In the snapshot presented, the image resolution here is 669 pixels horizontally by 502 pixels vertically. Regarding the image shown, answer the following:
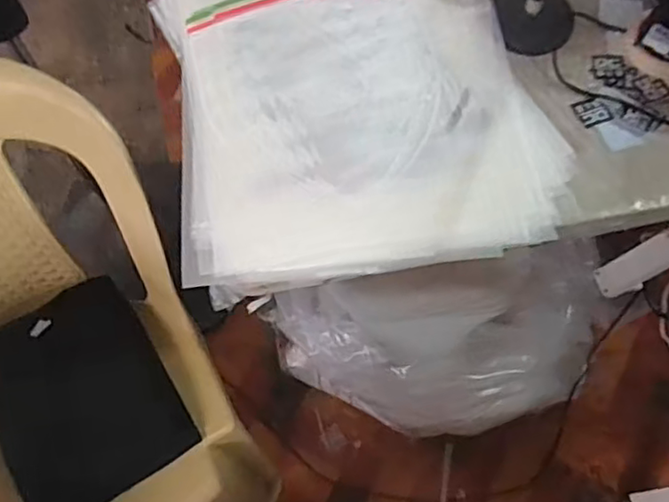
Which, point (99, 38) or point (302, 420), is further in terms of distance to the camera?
point (99, 38)

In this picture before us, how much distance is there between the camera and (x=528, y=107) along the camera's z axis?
29.98 inches

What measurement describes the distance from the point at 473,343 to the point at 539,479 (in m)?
0.608

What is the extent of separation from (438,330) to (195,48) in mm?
472

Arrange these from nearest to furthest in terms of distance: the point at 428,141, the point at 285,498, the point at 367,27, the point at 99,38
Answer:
the point at 428,141 → the point at 367,27 → the point at 285,498 → the point at 99,38

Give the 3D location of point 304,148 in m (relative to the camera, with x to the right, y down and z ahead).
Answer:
(-0.034, -0.115, 0.725)

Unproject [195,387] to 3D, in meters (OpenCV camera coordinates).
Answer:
(-0.204, 0.201, 0.922)

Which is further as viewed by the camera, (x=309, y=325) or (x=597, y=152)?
(x=309, y=325)

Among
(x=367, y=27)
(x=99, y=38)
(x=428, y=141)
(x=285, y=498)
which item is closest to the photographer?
(x=428, y=141)

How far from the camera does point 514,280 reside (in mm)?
981

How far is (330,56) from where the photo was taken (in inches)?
30.62

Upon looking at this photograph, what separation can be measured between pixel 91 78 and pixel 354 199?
136.8cm

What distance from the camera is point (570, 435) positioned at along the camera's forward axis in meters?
1.339

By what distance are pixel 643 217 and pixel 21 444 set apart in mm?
843

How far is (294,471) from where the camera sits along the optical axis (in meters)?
1.307

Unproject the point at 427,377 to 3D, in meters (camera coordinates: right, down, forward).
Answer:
(0.128, 0.174, 0.870)

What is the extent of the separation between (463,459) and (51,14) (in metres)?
1.683

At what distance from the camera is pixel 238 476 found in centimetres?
105.7

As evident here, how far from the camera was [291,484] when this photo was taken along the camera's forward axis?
4.256ft

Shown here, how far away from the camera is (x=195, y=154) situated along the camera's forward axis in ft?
2.374

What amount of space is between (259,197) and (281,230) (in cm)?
4.8

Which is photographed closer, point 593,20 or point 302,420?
point 593,20

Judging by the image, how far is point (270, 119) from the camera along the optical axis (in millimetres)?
741
